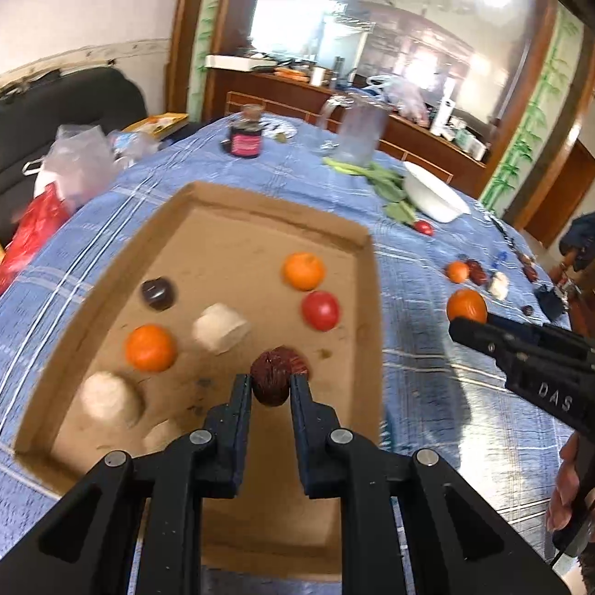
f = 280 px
Need the farther of the dark round fruit @ (159, 292) and the cardboard tray @ (222, 242) from the camera.
cardboard tray
Estimate how far from the lens the tomato @ (319, 306) is. (in inches) No need to be exact. Just the number.
8
What would you say the width of the tomato @ (319, 306) is, in inches? No need to be exact. Just the number.
1
